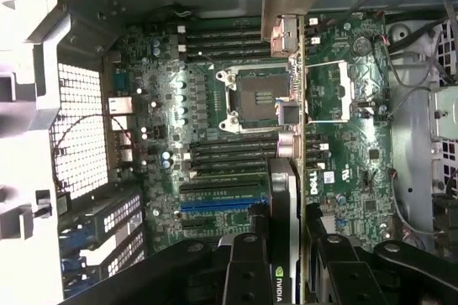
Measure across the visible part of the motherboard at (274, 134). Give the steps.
Physical size ≈ 30.1 cm
Edge pixels: (117, 139), (389, 131)
Apparent size = √((389 − 117)² + (139 − 131)²) = 272 px
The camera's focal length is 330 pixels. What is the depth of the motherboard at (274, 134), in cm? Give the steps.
Distance = focal length × physical size ÷ apparent size = 330 × 30.1 ÷ 272 = 36.5 cm
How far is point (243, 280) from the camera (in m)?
0.08
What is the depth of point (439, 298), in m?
0.09
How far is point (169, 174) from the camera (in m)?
0.37
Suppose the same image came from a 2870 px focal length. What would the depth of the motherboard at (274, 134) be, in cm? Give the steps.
Distance = focal length × physical size ÷ apparent size = 2870 × 30.1 ÷ 272 = 317.6 cm
